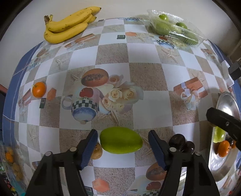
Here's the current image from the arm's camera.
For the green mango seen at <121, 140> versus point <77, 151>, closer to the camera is point <77, 151>.
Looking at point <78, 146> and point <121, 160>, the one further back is point <121, 160>.
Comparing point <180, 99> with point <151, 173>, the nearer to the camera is point <151, 173>.
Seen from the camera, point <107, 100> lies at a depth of 14.8 cm.
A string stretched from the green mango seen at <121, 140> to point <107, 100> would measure 7.0 cm.
